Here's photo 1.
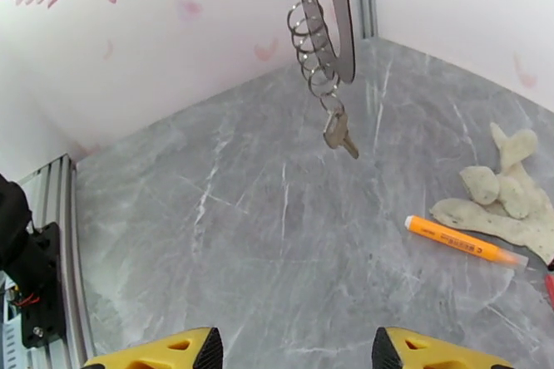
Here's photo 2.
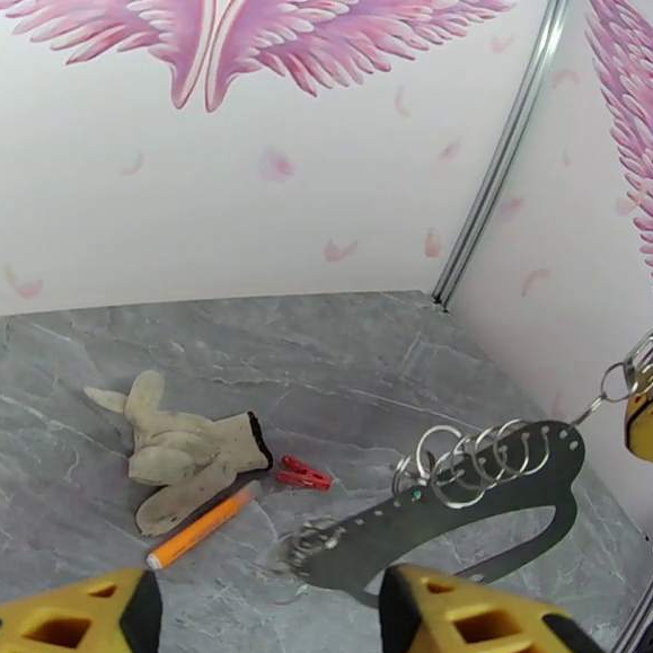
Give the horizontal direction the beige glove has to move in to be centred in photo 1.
Left.
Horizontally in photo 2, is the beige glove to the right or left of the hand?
Left.
